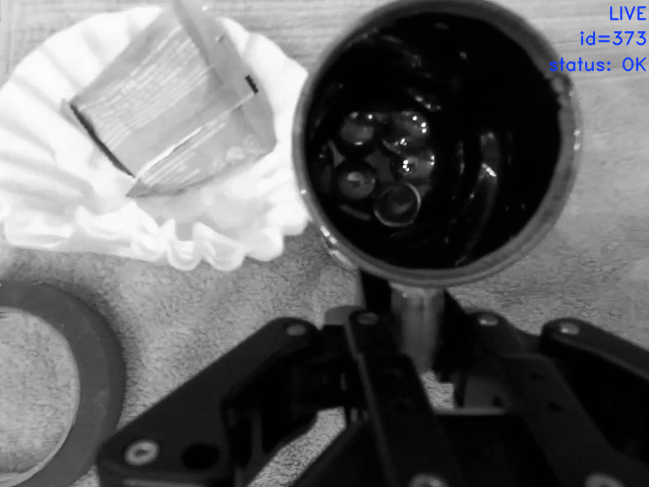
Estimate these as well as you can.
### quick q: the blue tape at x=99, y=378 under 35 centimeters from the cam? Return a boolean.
True

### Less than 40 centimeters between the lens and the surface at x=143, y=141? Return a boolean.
True

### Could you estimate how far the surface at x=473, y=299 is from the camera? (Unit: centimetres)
About 28.7 centimeters

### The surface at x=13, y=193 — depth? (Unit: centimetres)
About 22.1 centimeters

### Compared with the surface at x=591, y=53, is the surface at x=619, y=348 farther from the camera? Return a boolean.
False

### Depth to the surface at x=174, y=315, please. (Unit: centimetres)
About 26.0 centimeters

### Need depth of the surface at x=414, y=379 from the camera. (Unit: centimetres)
About 9.6 centimeters

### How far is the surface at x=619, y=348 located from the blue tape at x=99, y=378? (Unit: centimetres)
About 20.7 centimeters

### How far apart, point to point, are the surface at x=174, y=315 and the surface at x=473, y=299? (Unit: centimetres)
About 16.7 centimeters

